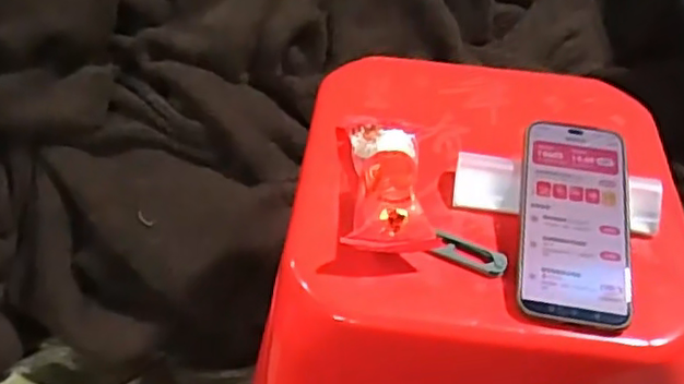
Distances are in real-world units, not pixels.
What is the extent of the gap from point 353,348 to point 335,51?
0.55 m

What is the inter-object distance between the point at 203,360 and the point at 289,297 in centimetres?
50.2

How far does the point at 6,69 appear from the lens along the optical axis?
34.01 inches

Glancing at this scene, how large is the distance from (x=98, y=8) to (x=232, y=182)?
28.5 cm

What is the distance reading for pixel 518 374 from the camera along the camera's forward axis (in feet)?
1.63

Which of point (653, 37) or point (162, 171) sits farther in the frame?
point (653, 37)

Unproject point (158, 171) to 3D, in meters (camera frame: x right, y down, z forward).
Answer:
(-0.235, -0.026, 0.877)

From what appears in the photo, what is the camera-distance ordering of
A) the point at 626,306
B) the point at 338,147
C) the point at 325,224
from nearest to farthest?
the point at 626,306 → the point at 325,224 → the point at 338,147

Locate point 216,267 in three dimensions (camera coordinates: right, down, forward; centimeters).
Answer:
(-15.8, 9.6, 86.4)

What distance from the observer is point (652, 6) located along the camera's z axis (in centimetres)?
107.2

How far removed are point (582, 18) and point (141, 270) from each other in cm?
70.9

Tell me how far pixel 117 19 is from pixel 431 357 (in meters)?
0.65

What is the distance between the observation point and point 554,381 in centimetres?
50.1

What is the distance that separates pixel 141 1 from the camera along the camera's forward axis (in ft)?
2.96

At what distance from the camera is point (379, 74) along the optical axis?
632mm

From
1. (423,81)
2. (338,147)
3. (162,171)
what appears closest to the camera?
(338,147)

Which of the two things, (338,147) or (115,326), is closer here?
(338,147)

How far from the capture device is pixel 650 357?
47.4cm

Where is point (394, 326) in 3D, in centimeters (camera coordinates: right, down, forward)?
(3.7, 9.4, 47.5)

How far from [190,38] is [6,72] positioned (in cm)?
23.7

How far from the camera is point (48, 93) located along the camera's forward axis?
2.846ft

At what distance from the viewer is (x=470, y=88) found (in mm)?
635

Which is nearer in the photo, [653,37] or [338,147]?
[338,147]
